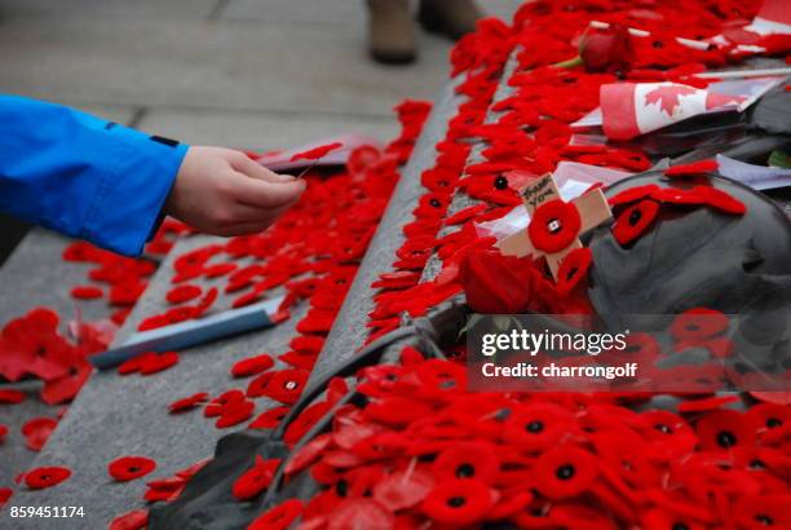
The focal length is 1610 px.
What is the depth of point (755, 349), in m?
1.38
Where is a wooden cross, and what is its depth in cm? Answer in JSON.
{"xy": [543, 195], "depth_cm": 147.1}
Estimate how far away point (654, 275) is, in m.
1.44
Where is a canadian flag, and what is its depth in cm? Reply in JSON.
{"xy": [654, 106], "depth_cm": 172.1}
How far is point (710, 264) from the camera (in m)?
1.42
